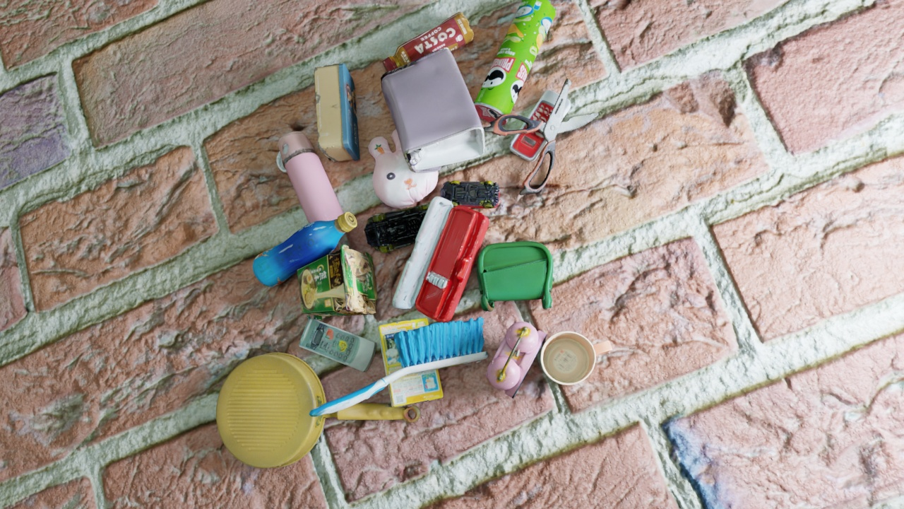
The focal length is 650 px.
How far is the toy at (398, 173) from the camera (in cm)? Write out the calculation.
Opposite edges: (370, 141), (427, 196)
Actual size ≈ 14.4 cm
Size in the image = √((427 - 370)² + (196 - 141)²) = 79 px
Depth = focal length × actual size / size in the image = 650 × 14.4 / 79 = 118.5 cm
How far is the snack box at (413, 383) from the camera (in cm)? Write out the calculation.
Opposite edges: (403, 320), (418, 402)
Actual size ≈ 14.2 cm
Size in the image = √((418 - 403)² + (402 - 320)²) = 83 px
Depth = focal length × actual size / size in the image = 650 × 14.2 / 83 = 111.2 cm
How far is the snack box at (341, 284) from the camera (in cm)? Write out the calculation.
Opposite edges: (298, 280), (375, 280)
Actual size ≈ 13.5 cm
Size in the image = 375 - 298 = 77 px
Depth = focal length × actual size / size in the image = 650 × 13.5 / 77 = 114.0 cm
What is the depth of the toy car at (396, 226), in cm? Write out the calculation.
Opposite edges: (364, 228), (425, 215)
Actual size ≈ 11.1 cm
Size in the image = √((425 - 364)² + (228 - 215)²) = 62 px
Depth = focal length × actual size / size in the image = 650 × 11.1 / 62 = 116.4 cm
